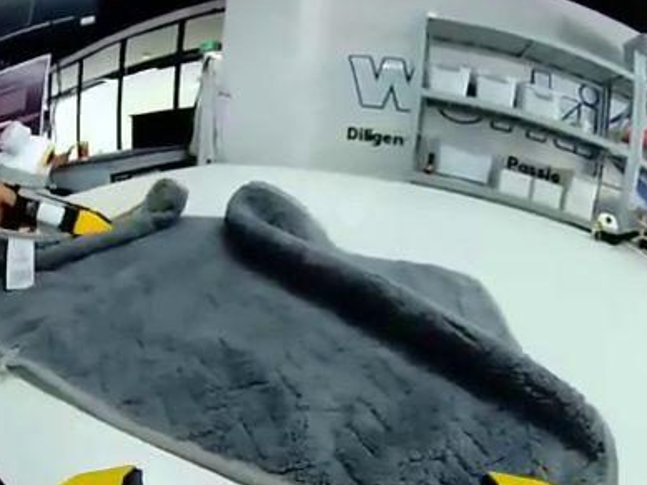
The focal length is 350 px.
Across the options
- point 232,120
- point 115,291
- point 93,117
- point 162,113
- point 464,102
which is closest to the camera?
point 115,291

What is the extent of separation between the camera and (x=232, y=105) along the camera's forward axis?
108.54 inches

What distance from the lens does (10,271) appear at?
0.794 feet

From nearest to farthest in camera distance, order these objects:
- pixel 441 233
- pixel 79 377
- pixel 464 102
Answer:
1. pixel 79 377
2. pixel 441 233
3. pixel 464 102

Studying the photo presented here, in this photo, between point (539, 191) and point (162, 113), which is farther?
point (162, 113)

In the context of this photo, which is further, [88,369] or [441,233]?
[441,233]

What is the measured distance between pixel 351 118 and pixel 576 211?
5.922 ft

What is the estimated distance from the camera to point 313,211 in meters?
0.569

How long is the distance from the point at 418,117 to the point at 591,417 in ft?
7.132

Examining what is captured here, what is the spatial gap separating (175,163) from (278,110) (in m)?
0.914

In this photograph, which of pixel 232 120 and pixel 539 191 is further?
pixel 232 120

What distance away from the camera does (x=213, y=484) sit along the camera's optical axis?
109 millimetres

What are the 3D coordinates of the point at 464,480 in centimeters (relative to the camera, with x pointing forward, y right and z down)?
(11.8, 6.4, 9.8)

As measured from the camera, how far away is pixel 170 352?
0.608 feet

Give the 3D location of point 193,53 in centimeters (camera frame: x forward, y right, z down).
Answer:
(344.9, -138.5, -223.5)

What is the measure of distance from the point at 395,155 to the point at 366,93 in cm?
54.4

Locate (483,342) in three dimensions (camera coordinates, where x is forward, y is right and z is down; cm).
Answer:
(18.4, 9.3, 5.4)

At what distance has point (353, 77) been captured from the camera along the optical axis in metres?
2.629

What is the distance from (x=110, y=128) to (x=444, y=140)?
4.071 metres

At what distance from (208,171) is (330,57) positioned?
2063mm

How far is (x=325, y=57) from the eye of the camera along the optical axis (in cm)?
262.8

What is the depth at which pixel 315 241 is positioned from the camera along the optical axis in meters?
0.341

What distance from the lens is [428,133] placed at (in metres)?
2.574
